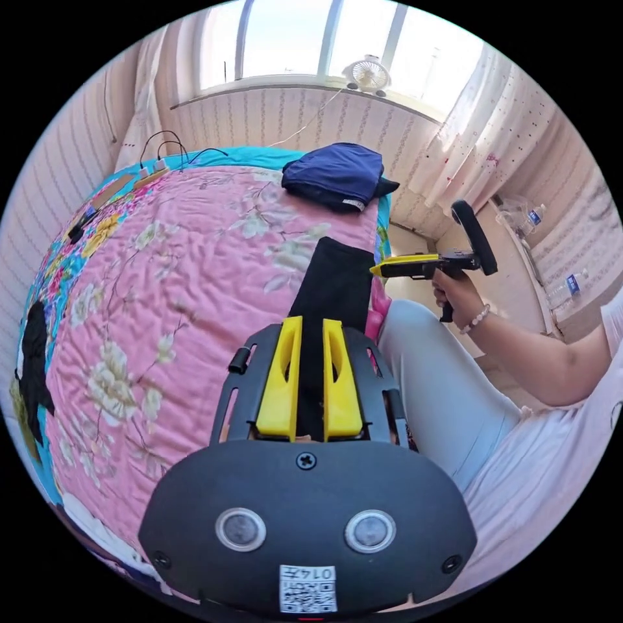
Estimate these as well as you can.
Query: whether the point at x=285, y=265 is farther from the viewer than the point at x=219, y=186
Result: No
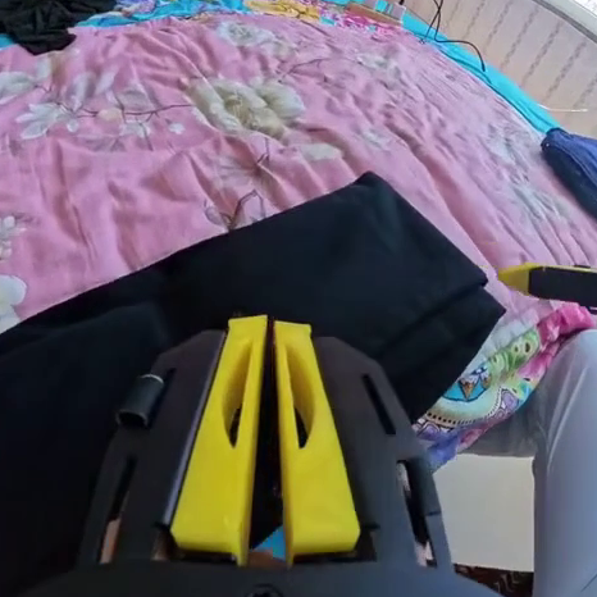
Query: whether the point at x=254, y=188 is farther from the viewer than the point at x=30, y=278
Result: Yes
